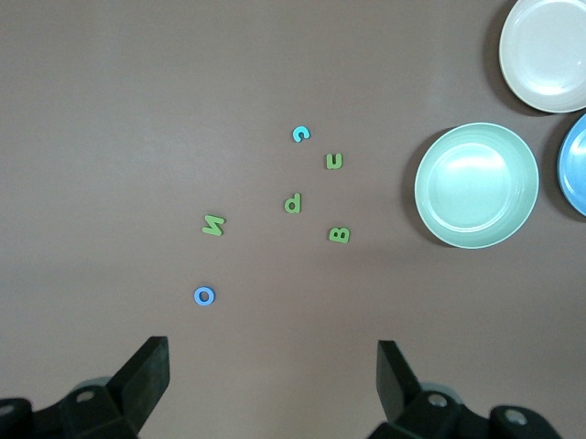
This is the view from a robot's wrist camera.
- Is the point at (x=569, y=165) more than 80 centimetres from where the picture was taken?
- no
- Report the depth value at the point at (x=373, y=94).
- 55.8 centimetres
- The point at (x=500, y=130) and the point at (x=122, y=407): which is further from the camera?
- the point at (x=500, y=130)
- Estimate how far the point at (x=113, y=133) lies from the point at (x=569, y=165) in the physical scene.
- 73.0 centimetres
